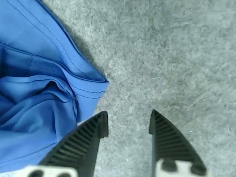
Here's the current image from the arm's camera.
The blue shirt at (33, 92) appears at a camera distance of 0.149m.
Measured from the camera, the spot at pixel (148, 153) sits behind the spot at pixel (78, 109) by 0.049m.
Between the spot at pixel (53, 56) and the spot at pixel (119, 144), the nearer to the camera turns out to be the spot at pixel (53, 56).
